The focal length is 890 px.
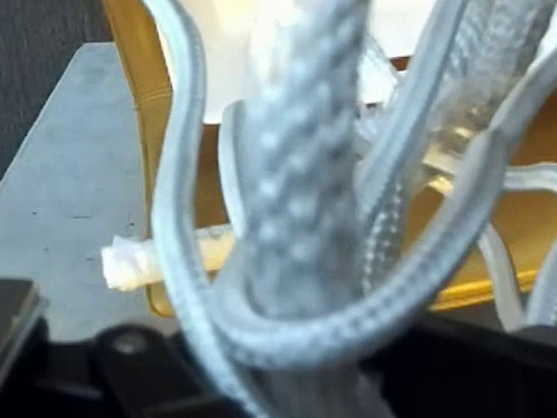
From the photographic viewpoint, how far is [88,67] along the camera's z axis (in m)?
1.406

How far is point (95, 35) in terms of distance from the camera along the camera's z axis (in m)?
1.589

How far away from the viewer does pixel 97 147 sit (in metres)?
1.173

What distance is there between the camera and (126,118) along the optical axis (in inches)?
47.73
